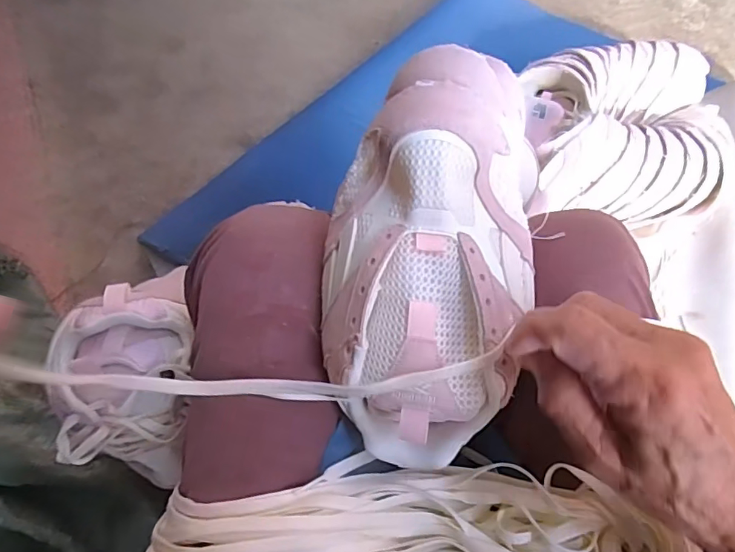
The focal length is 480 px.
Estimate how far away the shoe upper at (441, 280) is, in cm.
28.3
